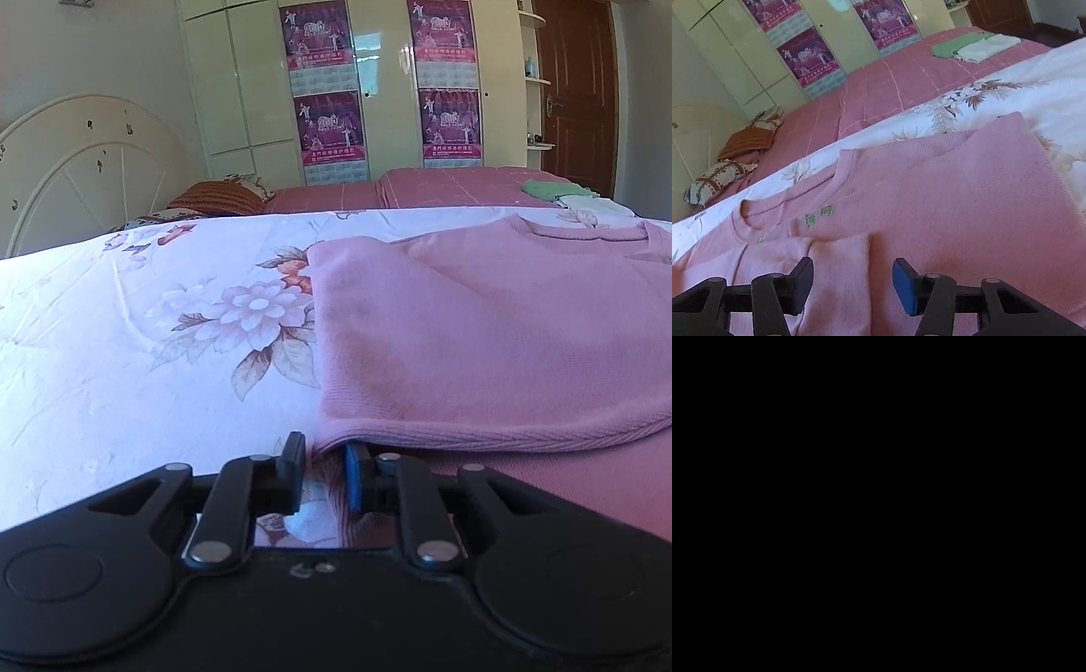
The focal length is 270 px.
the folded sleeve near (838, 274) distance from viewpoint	7 inches.
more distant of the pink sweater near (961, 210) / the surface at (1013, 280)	The pink sweater near (961, 210).
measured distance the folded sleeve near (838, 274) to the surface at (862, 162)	5 inches.
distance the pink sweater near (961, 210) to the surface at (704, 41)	99 inches.
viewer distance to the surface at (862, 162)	11 inches.
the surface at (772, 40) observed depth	77 inches.
